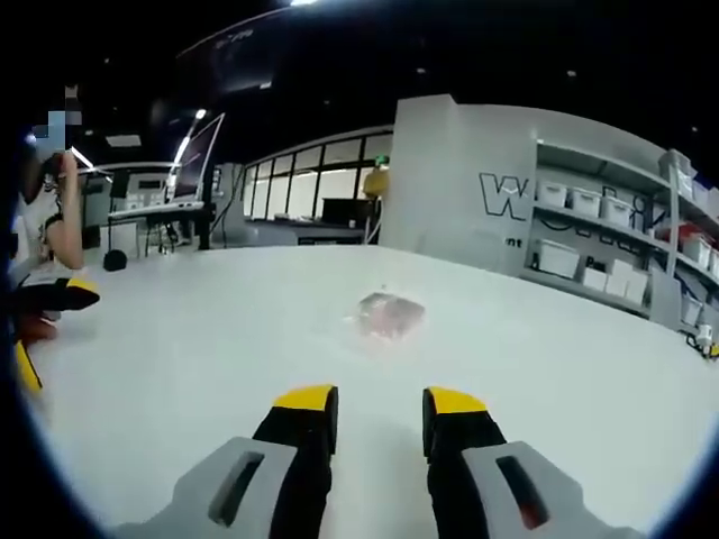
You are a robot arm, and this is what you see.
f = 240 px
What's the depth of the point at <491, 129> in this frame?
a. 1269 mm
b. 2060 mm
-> b.
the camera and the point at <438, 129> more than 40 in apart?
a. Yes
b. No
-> a.
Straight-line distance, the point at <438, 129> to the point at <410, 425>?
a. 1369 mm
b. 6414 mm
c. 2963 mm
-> c.
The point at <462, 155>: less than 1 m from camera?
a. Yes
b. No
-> b.
